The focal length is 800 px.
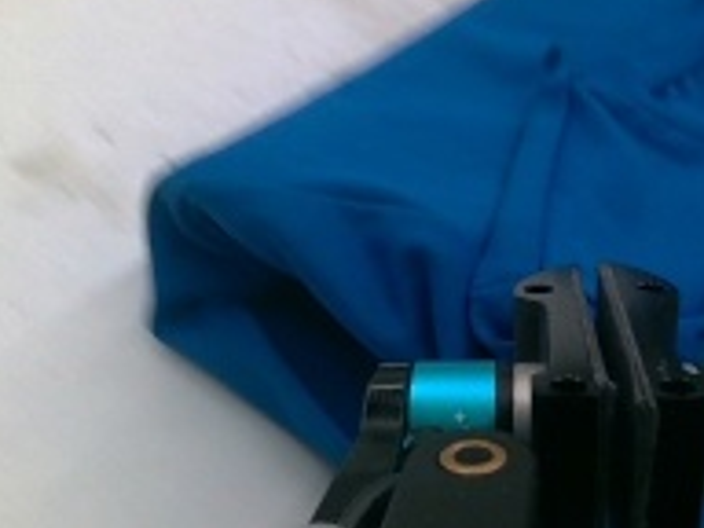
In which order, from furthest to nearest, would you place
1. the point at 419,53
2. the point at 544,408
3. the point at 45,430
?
the point at 419,53 > the point at 45,430 > the point at 544,408

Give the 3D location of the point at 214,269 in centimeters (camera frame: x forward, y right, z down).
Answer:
(15.5, -2.4, 0.1)

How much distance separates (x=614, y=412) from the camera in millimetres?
86

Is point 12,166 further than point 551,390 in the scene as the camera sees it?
Yes

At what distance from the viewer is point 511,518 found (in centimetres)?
6.3

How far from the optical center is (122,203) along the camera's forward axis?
0.178 metres

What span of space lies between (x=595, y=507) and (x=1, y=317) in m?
0.116

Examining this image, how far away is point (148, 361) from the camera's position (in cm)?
15.2

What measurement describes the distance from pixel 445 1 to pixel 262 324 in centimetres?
14.3

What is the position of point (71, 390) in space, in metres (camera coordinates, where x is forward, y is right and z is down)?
(0.147, -0.047, 0.022)

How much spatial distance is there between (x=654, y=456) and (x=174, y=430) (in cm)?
8.9

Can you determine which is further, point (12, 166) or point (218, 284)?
point (12, 166)

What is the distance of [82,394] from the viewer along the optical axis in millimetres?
146

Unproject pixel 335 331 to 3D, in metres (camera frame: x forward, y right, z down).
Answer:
(0.148, -0.002, 0.012)

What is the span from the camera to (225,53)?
0.714ft

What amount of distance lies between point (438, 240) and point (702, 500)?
8.4 centimetres

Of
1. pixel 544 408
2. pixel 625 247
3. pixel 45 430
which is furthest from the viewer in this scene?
pixel 625 247

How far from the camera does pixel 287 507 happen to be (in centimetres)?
13.4

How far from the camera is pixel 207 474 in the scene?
0.450ft

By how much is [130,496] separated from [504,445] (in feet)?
0.261

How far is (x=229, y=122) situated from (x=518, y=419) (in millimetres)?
132

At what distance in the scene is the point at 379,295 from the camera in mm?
142
